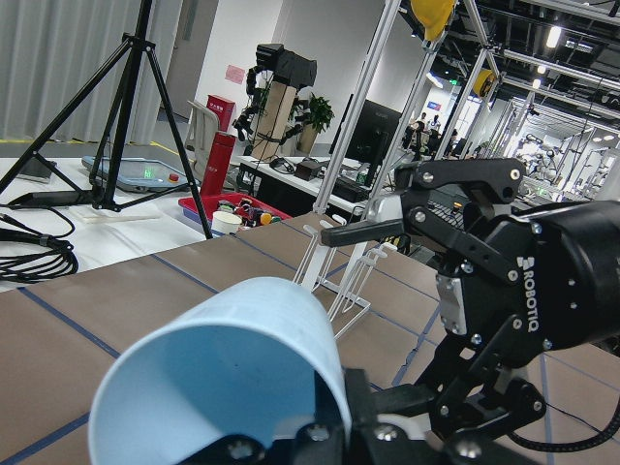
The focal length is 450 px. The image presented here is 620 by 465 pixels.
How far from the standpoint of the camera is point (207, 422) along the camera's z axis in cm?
17.5

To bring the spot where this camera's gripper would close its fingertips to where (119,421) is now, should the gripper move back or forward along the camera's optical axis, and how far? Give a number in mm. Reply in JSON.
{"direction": "back", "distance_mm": 22}

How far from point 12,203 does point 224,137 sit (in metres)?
0.588

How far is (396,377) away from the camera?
717 millimetres

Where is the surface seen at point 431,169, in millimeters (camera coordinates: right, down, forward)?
(59, -32, 221)

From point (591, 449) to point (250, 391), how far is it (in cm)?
74.3

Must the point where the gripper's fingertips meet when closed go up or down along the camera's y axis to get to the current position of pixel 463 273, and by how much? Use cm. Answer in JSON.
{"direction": "up", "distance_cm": 3.7}

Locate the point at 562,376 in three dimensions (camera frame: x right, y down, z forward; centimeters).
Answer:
(51.5, 29.3, 92.4)

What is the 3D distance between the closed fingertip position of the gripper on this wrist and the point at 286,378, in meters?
0.046

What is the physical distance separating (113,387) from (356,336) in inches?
26.93

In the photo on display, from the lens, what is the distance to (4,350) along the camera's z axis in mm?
496

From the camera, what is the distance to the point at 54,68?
354.3 cm

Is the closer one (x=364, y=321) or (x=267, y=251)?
(x=364, y=321)

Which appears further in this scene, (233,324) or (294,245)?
(294,245)

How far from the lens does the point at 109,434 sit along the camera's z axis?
0.133 meters

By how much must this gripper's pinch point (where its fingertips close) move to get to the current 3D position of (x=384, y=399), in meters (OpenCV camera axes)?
(0.024, 0.027, 0.068)

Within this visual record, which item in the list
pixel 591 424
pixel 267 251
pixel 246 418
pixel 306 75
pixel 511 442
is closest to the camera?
pixel 246 418

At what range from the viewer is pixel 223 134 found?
1364 millimetres

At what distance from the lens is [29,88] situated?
3.447 meters

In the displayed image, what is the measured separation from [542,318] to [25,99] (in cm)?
411.5

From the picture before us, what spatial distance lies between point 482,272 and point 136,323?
1.715 feet

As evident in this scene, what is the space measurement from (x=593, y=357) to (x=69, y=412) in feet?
3.687

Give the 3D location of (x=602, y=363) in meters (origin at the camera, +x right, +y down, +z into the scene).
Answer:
(0.686, 0.306, 1.060)

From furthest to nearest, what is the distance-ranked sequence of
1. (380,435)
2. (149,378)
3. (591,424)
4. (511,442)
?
1. (591,424)
2. (511,442)
3. (149,378)
4. (380,435)

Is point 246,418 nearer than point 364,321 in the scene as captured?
Yes

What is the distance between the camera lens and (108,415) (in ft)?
0.435

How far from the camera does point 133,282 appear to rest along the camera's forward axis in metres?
0.714
